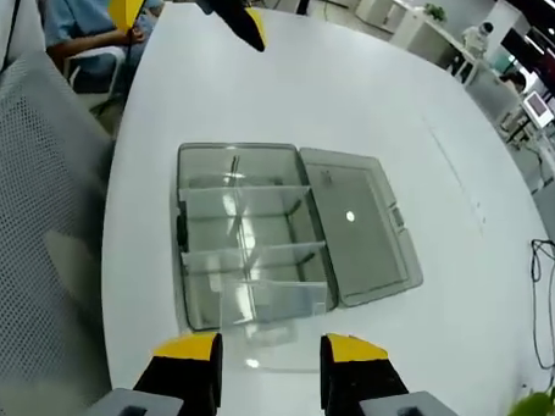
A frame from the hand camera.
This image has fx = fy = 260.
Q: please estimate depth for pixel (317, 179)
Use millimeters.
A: ~265 millimeters.
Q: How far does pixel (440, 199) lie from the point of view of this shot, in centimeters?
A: ~36.4 centimeters.
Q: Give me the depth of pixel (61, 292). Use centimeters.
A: ~15.0 centimeters.
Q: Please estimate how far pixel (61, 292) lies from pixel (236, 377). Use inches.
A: ~6.5 inches.
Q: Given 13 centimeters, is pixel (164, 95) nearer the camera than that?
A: No.
